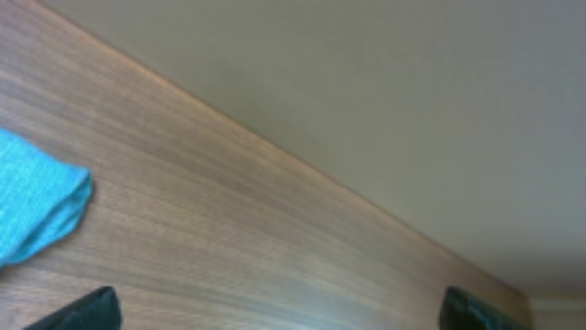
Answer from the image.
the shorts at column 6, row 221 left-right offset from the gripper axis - 20.0 cm to the left
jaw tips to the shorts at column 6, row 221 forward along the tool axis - 13.0 cm
